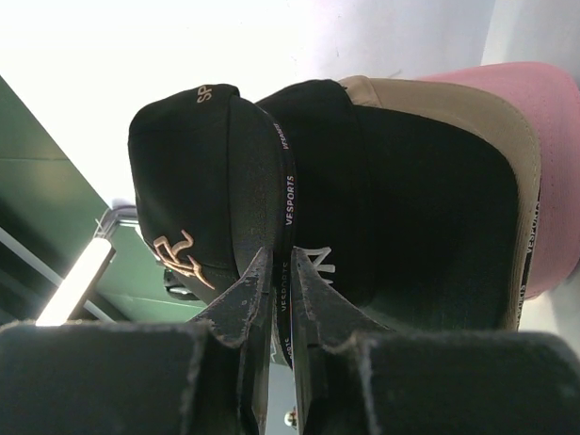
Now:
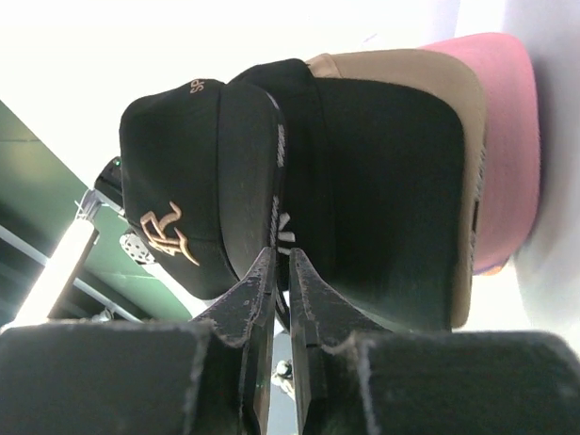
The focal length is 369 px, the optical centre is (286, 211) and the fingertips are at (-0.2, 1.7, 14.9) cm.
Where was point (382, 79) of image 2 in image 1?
[425, 114]
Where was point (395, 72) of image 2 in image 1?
[439, 108]
